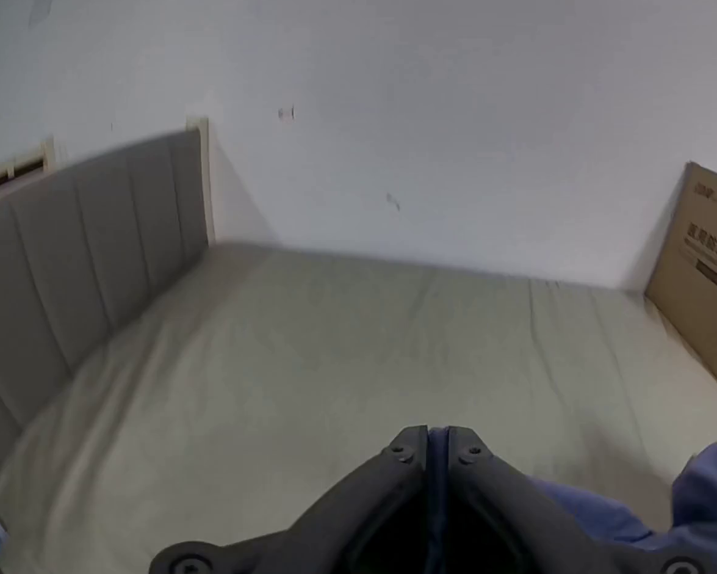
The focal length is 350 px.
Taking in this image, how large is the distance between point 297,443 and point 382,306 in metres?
0.400

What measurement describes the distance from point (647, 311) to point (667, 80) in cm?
74.0

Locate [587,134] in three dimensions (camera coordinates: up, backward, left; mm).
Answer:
(439, -753, -621)

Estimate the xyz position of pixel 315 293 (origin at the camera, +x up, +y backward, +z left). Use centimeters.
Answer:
(-1.6, -84.3, 10.4)

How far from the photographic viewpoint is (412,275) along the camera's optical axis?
949mm

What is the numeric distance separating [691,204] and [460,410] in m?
0.978

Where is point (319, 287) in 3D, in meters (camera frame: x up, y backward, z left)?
(-0.002, -0.867, 0.098)

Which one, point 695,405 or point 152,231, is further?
point 152,231

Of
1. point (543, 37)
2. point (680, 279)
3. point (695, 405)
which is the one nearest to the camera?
point (695, 405)

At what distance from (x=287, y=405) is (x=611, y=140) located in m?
1.048

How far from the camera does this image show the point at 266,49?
81.4 cm

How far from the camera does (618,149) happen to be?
0.749 meters

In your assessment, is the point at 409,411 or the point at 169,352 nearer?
the point at 409,411

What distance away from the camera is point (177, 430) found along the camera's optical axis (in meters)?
0.480

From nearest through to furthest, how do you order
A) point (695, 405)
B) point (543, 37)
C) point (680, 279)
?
point (695, 405) → point (543, 37) → point (680, 279)

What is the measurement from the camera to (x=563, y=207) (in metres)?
0.873

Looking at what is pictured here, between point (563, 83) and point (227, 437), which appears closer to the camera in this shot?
point (227, 437)

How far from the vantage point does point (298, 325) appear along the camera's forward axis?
28.73 inches

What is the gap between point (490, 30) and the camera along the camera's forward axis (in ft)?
2.247

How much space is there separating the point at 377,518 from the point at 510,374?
0.619m

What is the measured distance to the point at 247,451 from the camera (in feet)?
1.515

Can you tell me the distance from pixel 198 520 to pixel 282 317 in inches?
18.13

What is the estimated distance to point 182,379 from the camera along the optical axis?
57.4 cm
